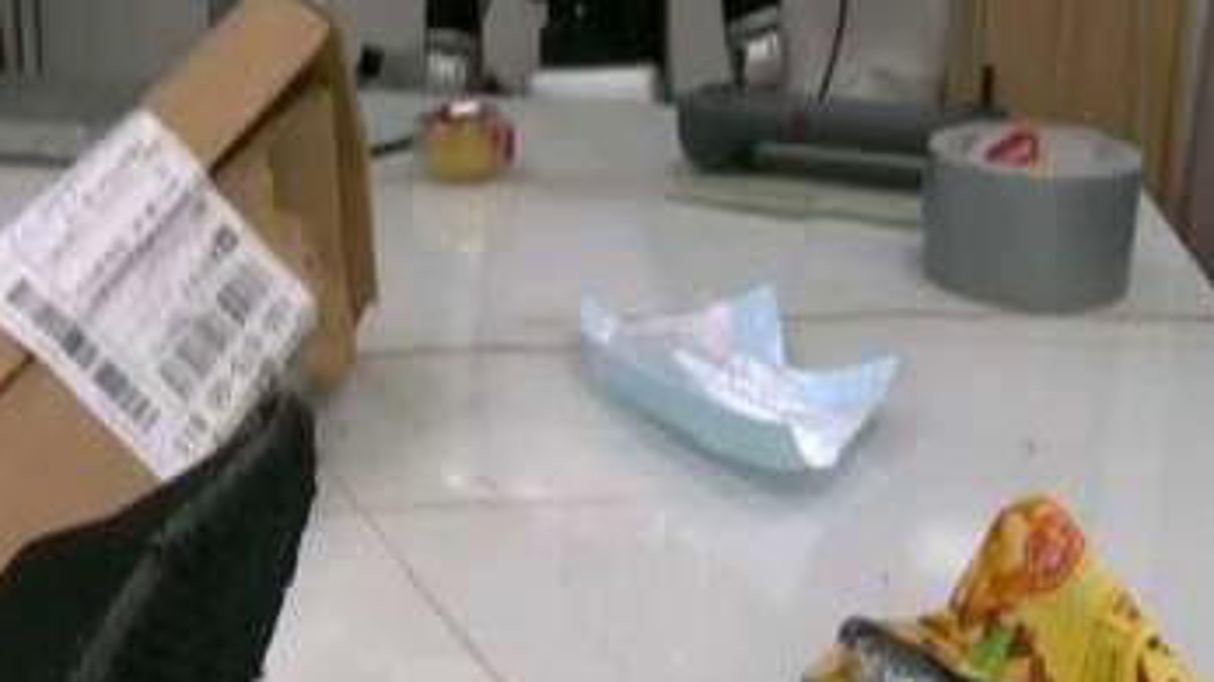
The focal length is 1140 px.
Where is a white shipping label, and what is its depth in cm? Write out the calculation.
Location: (127, 278)
Endpoints: (64, 380), (232, 211)
Span in pixels = √((232 - 64)² + (380 - 211)²) = 238 px
Real span ≈ 7.0 cm
Depth = focal length × real span / span in pixels = 1140 × 7.0 / 238 = 33.5 cm
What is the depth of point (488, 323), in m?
0.509
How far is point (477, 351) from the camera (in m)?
0.483
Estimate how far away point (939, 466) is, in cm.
40.2
